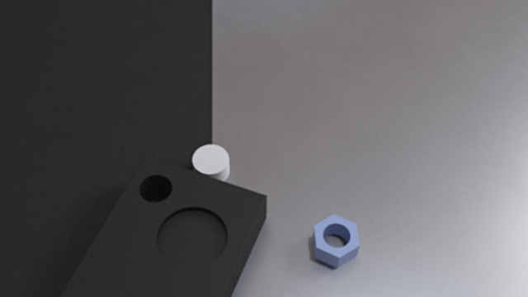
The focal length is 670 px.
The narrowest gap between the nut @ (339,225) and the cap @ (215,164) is 8.7 centimetres.
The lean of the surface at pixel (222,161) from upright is 89°.
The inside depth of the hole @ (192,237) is 0.5 centimetres.
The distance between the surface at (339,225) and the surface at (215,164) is 11.0 centimetres.
